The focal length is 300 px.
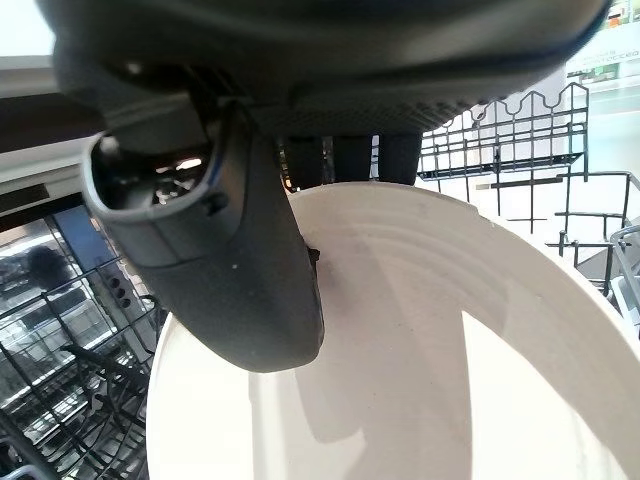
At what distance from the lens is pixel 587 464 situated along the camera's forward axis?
0.093 meters

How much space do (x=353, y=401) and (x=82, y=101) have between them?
0.135 metres

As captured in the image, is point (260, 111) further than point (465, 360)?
No

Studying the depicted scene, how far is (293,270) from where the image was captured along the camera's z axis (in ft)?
0.256

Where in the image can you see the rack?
[521, 129]

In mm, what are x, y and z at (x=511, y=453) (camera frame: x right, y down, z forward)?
(67, 71, 106)

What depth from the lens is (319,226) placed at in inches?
4.51

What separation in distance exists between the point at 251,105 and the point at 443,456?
0.136 metres

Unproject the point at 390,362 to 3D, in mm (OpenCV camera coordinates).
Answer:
(30, 47, 128)

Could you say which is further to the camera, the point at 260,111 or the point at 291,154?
the point at 291,154

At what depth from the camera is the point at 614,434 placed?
8.6 cm

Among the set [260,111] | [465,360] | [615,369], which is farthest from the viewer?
[465,360]

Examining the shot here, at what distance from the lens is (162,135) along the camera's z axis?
0.051 metres

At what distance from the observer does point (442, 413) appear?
4.66 inches

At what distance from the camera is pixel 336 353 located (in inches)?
5.32

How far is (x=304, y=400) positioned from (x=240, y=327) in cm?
8.3

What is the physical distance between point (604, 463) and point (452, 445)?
45mm

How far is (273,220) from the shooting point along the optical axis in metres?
0.066
